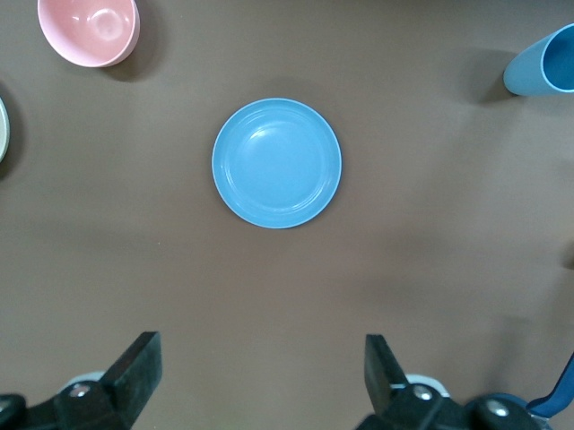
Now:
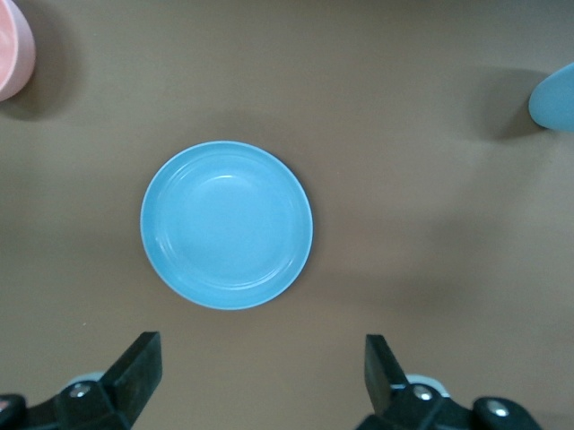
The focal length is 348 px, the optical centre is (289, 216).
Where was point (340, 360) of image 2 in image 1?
[357, 273]
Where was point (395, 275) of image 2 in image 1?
[401, 206]
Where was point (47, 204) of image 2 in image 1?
[137, 147]
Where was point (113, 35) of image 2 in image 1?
[196, 17]
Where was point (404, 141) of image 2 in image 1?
[411, 102]
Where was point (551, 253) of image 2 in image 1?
[518, 191]
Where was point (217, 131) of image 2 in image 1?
[271, 92]
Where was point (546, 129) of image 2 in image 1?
[516, 95]
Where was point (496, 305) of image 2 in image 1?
[476, 230]
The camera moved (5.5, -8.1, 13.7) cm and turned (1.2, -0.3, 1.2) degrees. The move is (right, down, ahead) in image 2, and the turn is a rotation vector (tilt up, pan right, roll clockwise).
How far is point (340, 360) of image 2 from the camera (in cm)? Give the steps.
Same point in image 1: (357, 273)
Lens distortion: small
Corrected for the turn = (357, 273) rotated by (-1.2, 0.3, -1.2) degrees = (360, 279)
Disparity in y = 279 − 360 = -81 px
Pixels from centre = 279 − 216 = 63 px
Depth = (focal length × move down − pixels from centre × move ahead) ÷ disparity = (348 × (-8.1) − 63 × 13.7) ÷ (-81) = (-2818.8 − 863.1) ÷ (-81) = -3681.9 ÷ (-81) = 45.5 cm
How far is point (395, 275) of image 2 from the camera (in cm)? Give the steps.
Same point in image 1: (401, 206)
Lens distortion: small
Corrected for the turn = (401, 206) rotated by (-1.2, 0.3, -1.2) degrees = (403, 211)
Disparity in y = 211 − 275 = -64 px
Pixels from centre = 211 − 216 = -5 px
Depth = (focal length × move down − pixels from centre × move ahead) ÷ disparity = (348 × (-8.1) − (-5) × 13.7) ÷ (-64) = (-2818.8 − (-68.5)) ÷ (-64) = -2750.3 ÷ (-64) = 43.0 cm
